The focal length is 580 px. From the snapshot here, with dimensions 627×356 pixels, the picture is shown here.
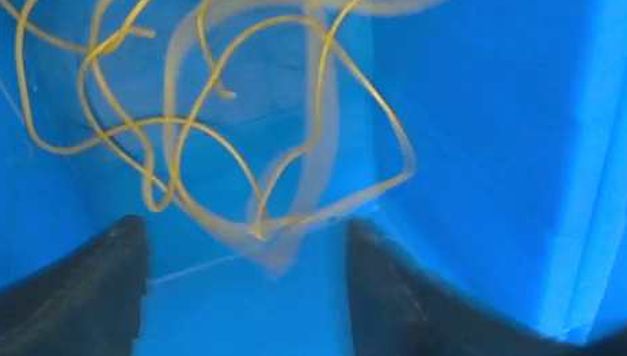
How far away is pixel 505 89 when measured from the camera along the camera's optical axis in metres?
0.161

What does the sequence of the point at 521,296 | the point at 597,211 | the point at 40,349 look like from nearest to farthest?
the point at 40,349
the point at 597,211
the point at 521,296

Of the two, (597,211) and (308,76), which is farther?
(308,76)

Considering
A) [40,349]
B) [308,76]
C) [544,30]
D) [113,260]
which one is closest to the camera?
[40,349]

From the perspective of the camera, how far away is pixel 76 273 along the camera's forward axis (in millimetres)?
101

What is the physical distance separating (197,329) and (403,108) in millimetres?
123

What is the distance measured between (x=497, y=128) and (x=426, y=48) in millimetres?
40

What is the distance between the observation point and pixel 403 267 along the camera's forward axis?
109 millimetres

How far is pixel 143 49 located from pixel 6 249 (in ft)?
0.322

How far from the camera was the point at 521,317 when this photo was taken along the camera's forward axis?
191mm

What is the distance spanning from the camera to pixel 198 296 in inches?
10.06

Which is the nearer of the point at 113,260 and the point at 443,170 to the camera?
the point at 113,260

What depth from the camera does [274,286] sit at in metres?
0.258

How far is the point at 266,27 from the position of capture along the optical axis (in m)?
0.213

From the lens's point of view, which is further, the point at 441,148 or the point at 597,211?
the point at 441,148

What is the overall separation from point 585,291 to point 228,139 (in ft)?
0.448

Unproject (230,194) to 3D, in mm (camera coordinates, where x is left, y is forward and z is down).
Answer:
(37, 251, 7)

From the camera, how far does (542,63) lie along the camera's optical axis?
144 millimetres

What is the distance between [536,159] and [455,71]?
0.130ft

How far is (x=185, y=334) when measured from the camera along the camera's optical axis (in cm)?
24.0

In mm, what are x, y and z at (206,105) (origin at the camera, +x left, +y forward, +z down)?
(42, 223, -28)

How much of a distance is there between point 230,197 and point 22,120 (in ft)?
0.327

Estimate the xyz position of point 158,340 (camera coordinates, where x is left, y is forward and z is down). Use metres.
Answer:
(0.065, 0.238, 0.067)
